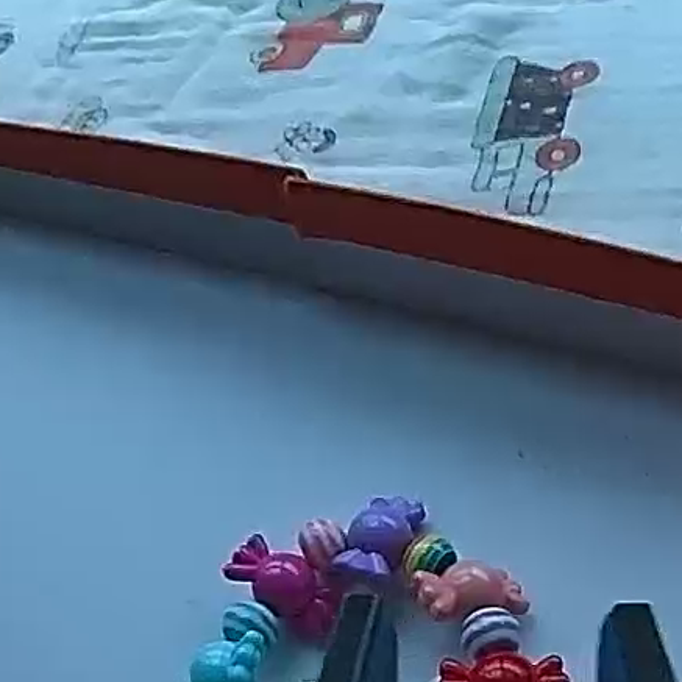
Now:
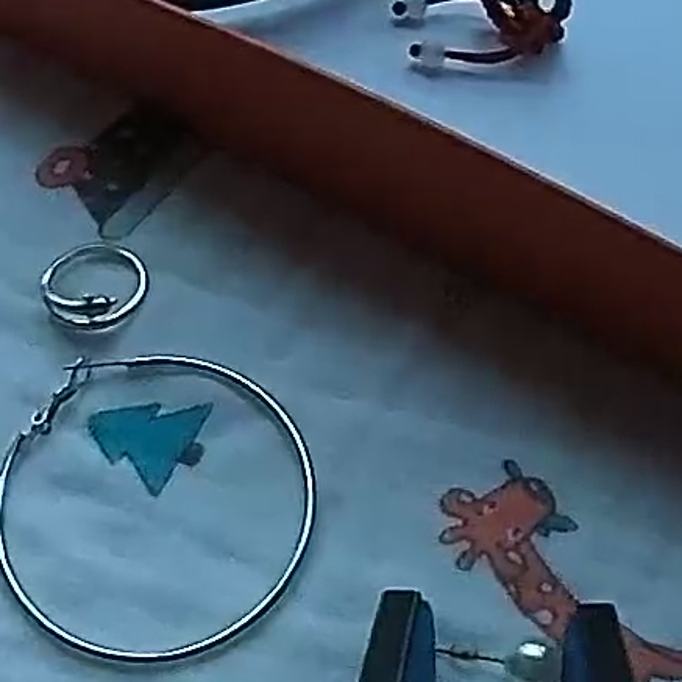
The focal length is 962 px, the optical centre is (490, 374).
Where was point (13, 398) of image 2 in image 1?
out of view
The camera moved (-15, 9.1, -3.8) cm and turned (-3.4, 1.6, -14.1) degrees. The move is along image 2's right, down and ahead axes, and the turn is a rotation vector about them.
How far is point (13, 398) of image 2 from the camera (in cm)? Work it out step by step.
Same point in image 1: out of view, so can't triangulate
Depth ~ 14.1 cm
